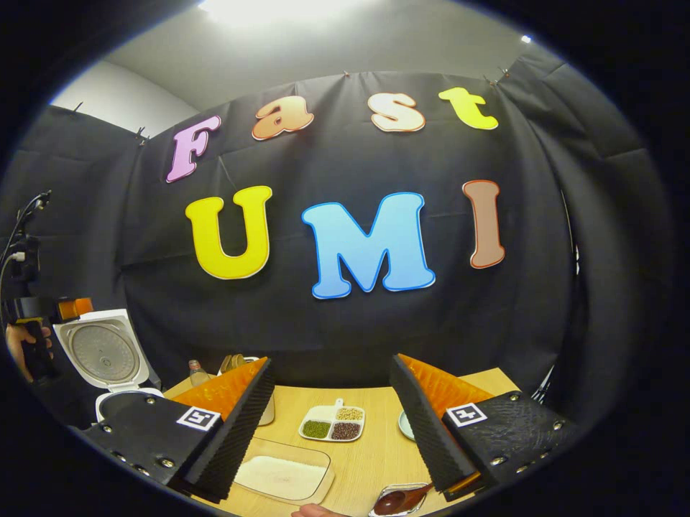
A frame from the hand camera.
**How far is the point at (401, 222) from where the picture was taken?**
~62.7 cm.

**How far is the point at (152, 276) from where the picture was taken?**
~63.9 cm.

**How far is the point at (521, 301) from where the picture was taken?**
~58.5 cm.

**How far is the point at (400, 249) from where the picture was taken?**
~62.5 cm.

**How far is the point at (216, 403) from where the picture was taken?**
~7.4 cm.

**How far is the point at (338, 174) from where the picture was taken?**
~64.4 cm.

